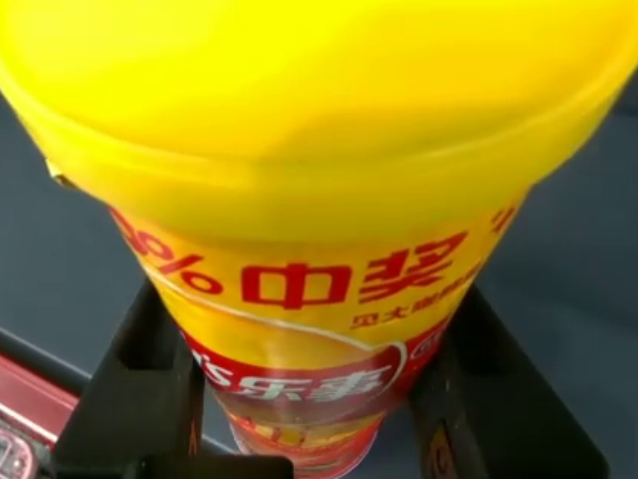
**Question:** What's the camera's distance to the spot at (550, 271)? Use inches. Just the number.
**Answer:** 11.0

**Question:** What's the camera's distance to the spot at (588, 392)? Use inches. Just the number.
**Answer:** 9.7

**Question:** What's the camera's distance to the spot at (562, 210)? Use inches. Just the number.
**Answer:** 11.9

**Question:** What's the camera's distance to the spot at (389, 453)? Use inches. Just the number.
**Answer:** 8.7

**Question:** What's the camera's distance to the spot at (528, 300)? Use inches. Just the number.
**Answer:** 10.6

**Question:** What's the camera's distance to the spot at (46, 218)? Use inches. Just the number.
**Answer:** 10.9

